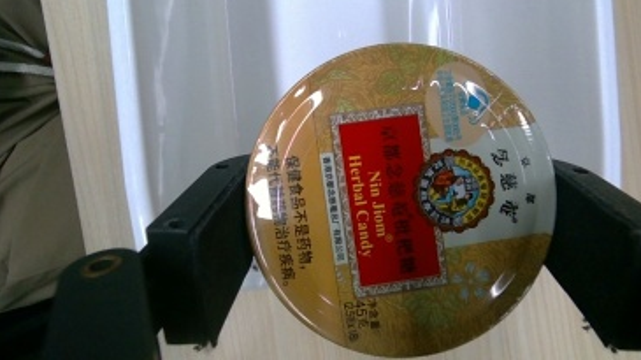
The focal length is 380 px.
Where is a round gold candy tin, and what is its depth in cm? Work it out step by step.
Pixel: (401, 187)
Endpoints: (248, 200), (554, 200)
Apparent span = 554 - 248 = 306 px
Physical span ≈ 6.6 cm
Depth = focal length · physical span / apparent span = 380 · 6.6 / 306 = 8.2 cm
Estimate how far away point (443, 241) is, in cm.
8.2
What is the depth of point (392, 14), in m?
0.268
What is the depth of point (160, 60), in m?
0.245
